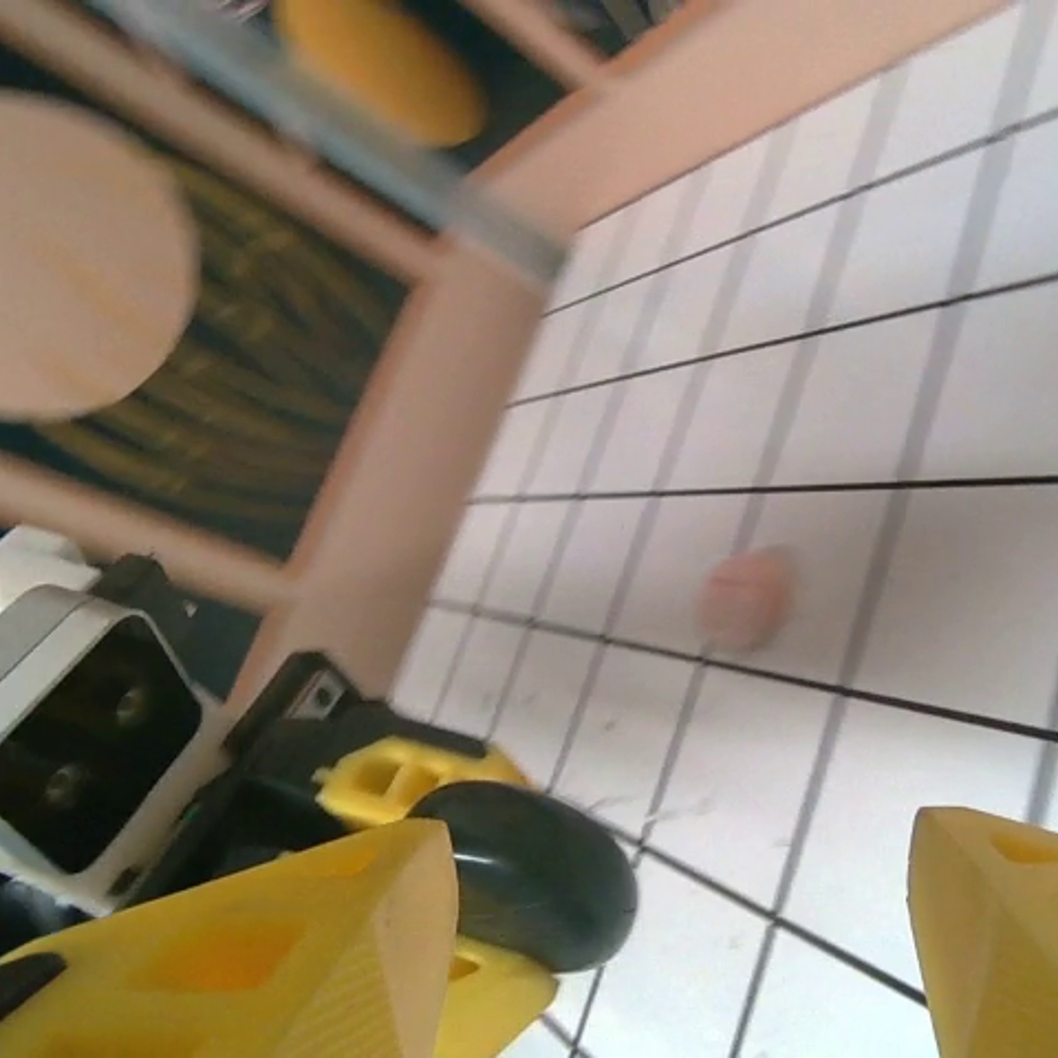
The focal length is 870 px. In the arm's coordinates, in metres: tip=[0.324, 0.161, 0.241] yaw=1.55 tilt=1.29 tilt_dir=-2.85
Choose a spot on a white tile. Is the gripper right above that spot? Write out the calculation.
White tile: pixel (984, 571)
Going straight down, the gripper lands: right of the picture
Error right in the picture ≈ -0.050 m
Error up in the picture ≈ 0.183 m
Picture right, in the arm's axes = (cos(yaw), sin(yaw)) = (cos(1.55), sin(1.55)) = (0.021, 1.000)
Picture up, in the arm's axes = (-sin(yaw), cos(yaw)) = (-1.000, 0.021)
Move = error right × picture right + error up × picture up = -0.050 × (0.021, 1.000) + 0.183 × (-1.000, 0.021) = (-0.184, -0.046) m
New position = tip + move = (0.324, 0.161) + (-0.184, -0.046) = (0.140, 0.115) m
Distance to move = √((-0.184)² + (-0.046)²) = 0.190 m
Lined up (within 0.02 m)? 0.190 ≥ 0.02, so no
